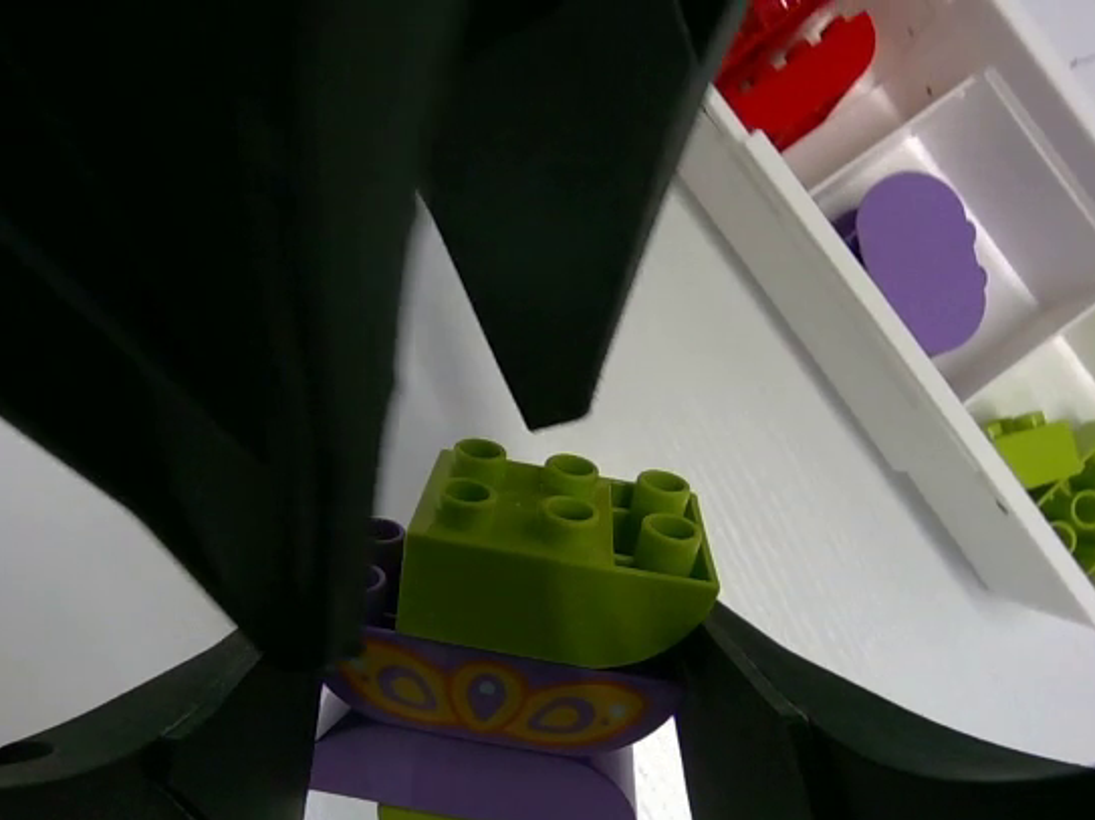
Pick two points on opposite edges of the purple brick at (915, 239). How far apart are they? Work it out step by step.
True span ≈ 6.0 cm
Opposite edges: (876, 184), (979, 328)
Span in pixels = √((979 - 876)² + (328 - 184)²) = 177 px
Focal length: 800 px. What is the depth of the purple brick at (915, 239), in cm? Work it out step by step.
Distance from the camera = focal length × true span / span in pixels = 800 × 6.0 / 177 = 27.1 cm
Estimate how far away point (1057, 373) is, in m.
0.30
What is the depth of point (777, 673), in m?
0.10
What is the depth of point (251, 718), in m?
0.10
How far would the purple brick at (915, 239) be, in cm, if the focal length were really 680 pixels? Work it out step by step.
Distance from the camera = focal length × true span / span in pixels = 680 × 6.0 / 177 = 23.1 cm
